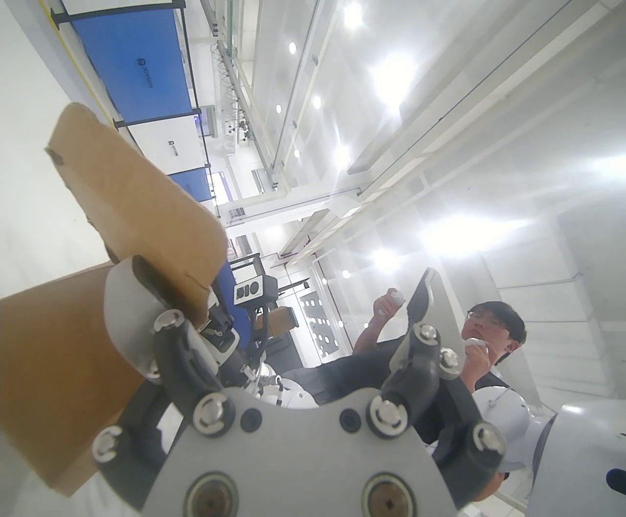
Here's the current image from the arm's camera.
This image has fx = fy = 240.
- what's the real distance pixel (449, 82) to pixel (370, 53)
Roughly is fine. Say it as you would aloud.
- One hundred forty-two centimetres
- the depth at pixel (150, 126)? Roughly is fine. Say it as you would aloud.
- Three hundred nineteen centimetres
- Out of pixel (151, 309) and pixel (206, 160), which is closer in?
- Pixel (151, 309)
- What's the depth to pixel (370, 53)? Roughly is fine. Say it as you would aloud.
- Three hundred eighty centimetres
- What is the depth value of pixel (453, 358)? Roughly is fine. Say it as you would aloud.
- Eight centimetres
